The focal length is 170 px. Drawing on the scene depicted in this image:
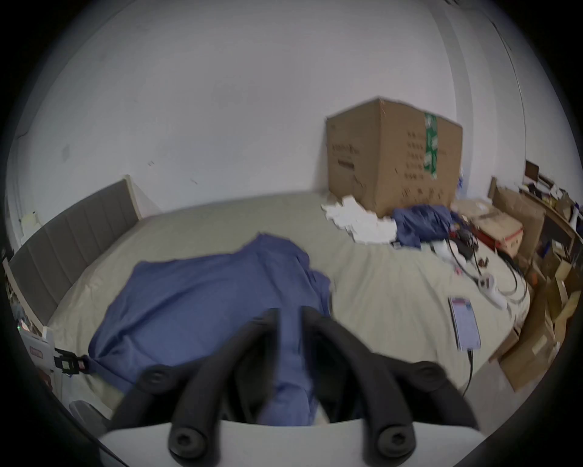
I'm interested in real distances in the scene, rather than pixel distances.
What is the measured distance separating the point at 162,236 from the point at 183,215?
260mm

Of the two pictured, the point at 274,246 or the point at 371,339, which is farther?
the point at 274,246

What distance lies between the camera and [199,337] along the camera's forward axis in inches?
10.86

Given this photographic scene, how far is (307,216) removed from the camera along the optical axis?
748 millimetres

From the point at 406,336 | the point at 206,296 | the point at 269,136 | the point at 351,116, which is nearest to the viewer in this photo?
the point at 406,336

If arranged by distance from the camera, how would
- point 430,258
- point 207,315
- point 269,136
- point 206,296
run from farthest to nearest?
point 269,136 → point 430,258 → point 206,296 → point 207,315

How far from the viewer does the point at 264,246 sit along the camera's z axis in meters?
0.497

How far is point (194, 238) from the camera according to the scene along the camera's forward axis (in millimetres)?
646

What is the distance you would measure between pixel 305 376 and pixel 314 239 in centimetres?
42.4

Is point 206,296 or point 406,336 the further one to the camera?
point 206,296

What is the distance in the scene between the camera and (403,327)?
260 millimetres

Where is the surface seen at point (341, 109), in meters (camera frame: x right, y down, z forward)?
(0.326, -0.816, 0.911)

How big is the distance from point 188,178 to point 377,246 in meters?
1.191

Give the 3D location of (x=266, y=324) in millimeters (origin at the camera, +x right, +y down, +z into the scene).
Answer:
(-13, 48, 84)

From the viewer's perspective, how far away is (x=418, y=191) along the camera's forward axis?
0.571m

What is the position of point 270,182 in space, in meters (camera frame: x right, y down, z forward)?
(-0.140, -0.341, 1.115)

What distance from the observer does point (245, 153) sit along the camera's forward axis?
999mm

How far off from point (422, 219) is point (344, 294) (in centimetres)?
42.5

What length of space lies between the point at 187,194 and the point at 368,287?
1.230 metres

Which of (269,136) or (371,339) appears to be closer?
(371,339)

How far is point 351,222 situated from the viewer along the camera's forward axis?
23.74 inches

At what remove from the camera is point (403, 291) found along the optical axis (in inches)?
13.31

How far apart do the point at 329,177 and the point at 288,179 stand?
27.4 cm
